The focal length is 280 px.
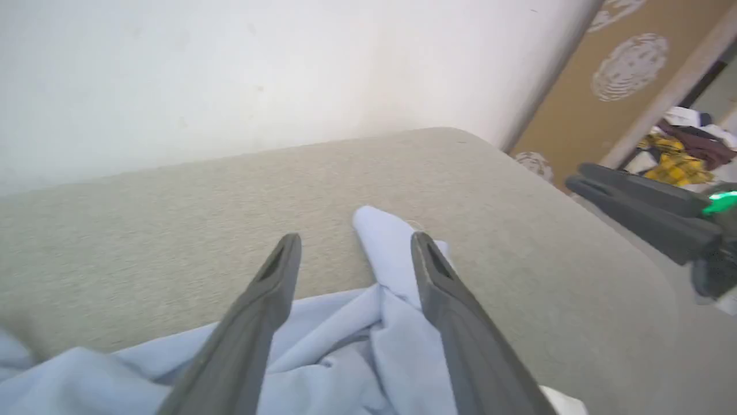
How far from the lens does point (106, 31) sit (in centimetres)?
32.8

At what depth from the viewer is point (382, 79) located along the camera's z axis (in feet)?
1.89

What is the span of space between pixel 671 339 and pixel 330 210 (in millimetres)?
398

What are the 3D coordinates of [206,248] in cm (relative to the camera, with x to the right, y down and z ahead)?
(-14.2, 4.1, 25.3)

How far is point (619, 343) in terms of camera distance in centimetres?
27.2

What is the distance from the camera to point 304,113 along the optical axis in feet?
1.78

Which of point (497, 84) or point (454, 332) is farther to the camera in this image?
point (497, 84)

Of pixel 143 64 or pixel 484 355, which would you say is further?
pixel 143 64

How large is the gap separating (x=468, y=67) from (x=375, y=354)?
68.6 cm

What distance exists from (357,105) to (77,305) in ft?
1.69

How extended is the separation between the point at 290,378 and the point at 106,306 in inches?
5.78

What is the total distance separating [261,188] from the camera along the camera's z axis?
33.5 centimetres

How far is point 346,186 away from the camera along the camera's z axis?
36.6cm

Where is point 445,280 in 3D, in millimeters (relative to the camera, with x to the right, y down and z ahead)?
(23, 22, 80)

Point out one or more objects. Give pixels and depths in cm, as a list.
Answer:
- garment (386, 322): 21.8 cm
- brown patterned panel (622, 74): 65.5 cm

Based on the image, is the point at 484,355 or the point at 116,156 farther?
the point at 116,156

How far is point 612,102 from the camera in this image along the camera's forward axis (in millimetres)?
699

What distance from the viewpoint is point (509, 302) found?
281mm
